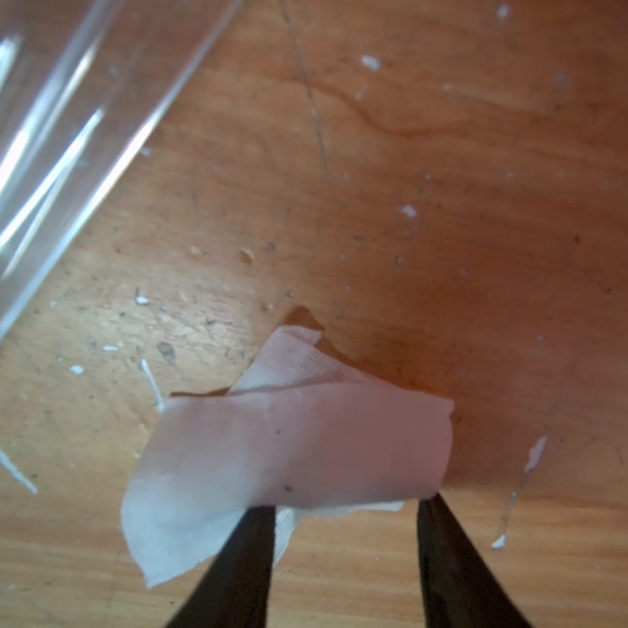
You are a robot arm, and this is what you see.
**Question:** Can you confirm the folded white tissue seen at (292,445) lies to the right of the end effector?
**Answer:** no

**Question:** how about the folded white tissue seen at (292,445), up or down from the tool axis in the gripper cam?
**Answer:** To face the folded white tissue seen at (292,445) head-on, the arm should shift in its camera frame up.

